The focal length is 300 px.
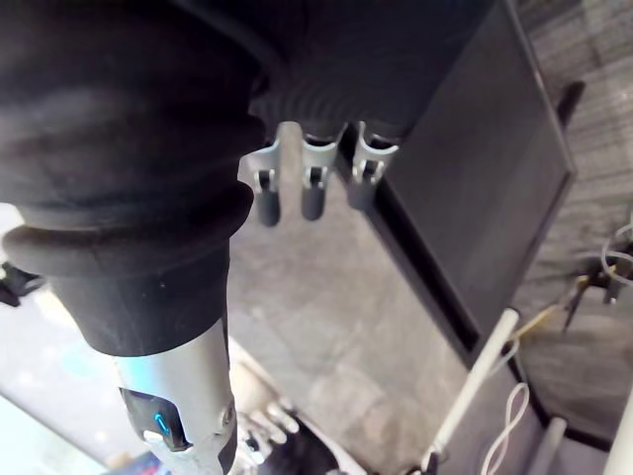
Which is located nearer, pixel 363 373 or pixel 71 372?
pixel 363 373

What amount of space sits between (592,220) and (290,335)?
812 millimetres

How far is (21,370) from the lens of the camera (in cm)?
51.6

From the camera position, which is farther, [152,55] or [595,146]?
[595,146]

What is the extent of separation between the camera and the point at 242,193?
0.214ft

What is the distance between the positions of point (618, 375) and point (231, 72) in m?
1.394

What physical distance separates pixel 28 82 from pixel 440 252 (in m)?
0.349

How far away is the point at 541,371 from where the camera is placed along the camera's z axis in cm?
115.1

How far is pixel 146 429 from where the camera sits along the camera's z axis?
0.074 m

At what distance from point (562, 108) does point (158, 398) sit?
30.11 inches

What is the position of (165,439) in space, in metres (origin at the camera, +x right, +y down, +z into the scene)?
(-0.037, 0.050, 0.076)

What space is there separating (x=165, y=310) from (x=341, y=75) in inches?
2.44

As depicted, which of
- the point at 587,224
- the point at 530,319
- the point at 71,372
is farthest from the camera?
the point at 530,319

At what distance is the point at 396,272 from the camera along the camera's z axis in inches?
11.85

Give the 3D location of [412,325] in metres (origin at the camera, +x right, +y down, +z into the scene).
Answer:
(0.107, 0.081, 0.310)

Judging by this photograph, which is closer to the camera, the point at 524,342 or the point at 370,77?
the point at 370,77

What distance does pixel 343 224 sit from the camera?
0.895 ft

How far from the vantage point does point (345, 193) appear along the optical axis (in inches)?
10.76

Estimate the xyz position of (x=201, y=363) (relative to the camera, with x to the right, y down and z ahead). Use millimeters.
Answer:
(-26, 28, 73)

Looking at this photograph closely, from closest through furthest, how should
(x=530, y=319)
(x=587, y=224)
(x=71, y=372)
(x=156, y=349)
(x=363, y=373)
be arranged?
(x=156, y=349)
(x=363, y=373)
(x=71, y=372)
(x=587, y=224)
(x=530, y=319)

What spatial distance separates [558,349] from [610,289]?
1.253ft

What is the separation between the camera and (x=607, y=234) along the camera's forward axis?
0.684 metres

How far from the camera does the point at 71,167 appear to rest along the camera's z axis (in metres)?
0.040
